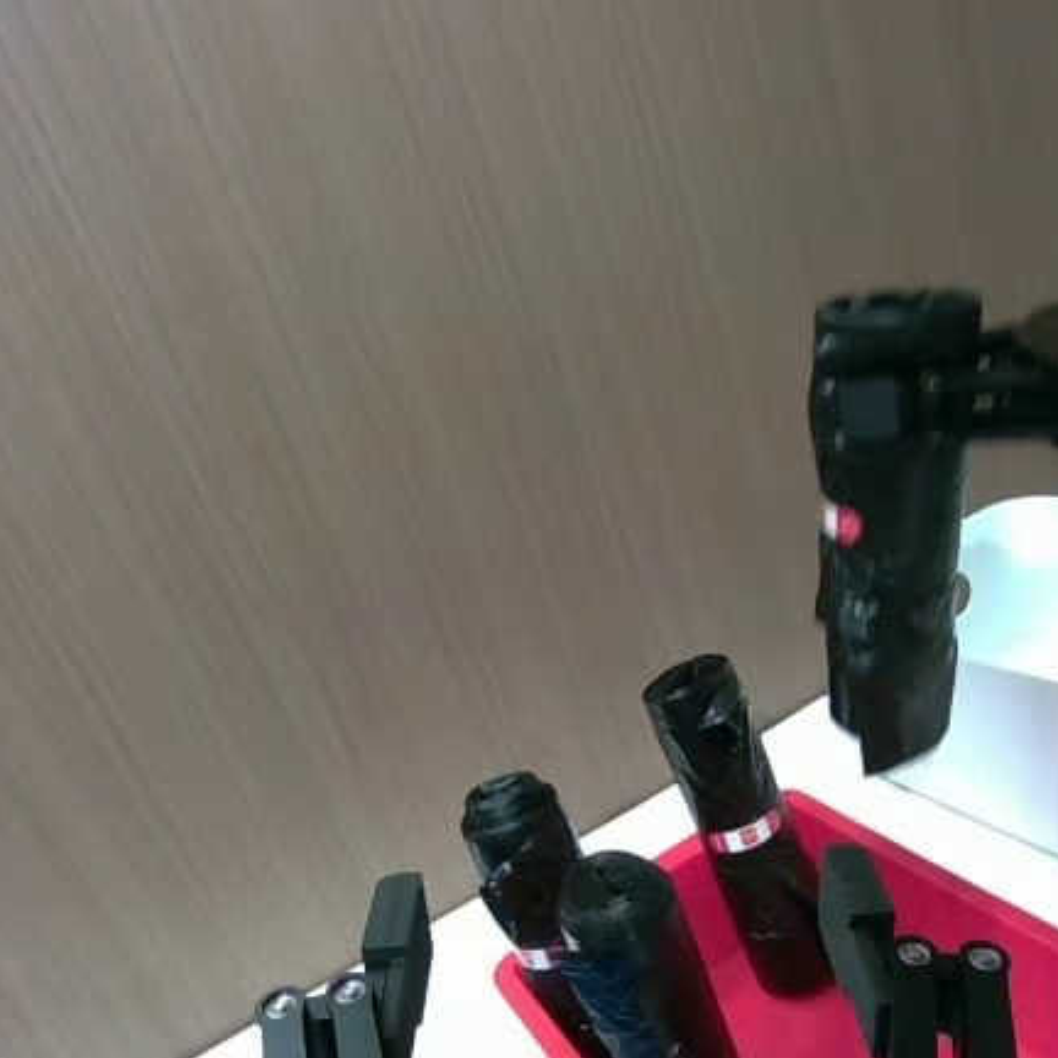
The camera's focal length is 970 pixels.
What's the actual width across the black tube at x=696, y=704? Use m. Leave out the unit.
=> 0.040
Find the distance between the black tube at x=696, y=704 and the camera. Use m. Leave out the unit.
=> 0.410
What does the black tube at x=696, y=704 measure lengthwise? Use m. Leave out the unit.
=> 0.162
